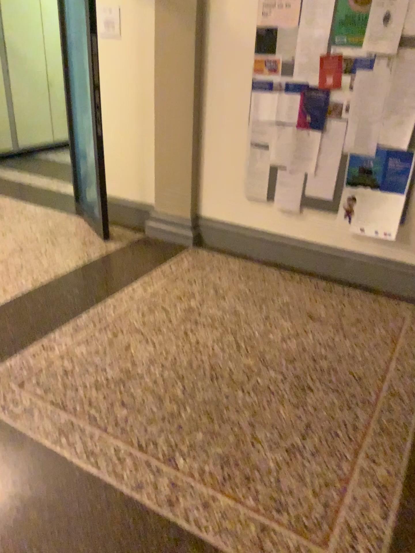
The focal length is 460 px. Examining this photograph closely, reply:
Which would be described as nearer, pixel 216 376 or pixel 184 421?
pixel 184 421

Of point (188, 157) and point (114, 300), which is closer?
point (114, 300)

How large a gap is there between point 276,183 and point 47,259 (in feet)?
6.25

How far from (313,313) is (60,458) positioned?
1829 mm

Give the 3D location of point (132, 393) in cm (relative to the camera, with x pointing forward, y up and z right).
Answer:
(229, -61, -37)

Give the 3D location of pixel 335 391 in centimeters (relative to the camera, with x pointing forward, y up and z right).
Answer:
(236, -62, 66)

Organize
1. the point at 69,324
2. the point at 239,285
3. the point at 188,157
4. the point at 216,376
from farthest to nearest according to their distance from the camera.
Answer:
the point at 188,157 → the point at 239,285 → the point at 69,324 → the point at 216,376

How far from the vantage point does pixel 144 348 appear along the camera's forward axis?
2648 millimetres

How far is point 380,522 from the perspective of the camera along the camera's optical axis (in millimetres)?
1692

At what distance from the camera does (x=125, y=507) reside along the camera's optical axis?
5.61 ft

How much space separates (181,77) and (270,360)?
7.27ft

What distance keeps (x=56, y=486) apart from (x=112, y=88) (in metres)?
3.20

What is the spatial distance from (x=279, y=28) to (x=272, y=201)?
1.17 metres

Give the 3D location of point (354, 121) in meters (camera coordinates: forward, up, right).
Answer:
(3.01, 0.98, 0.97)

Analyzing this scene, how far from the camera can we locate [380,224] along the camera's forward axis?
3.13 m

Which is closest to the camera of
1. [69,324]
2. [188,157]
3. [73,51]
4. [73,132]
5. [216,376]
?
[216,376]

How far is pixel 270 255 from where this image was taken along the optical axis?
3688 mm

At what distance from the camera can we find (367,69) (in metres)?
2.87

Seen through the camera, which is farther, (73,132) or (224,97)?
(73,132)

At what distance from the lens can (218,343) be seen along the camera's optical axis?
2.72m

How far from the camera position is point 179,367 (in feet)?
8.21

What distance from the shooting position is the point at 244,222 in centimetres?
370

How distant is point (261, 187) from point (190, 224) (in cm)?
71
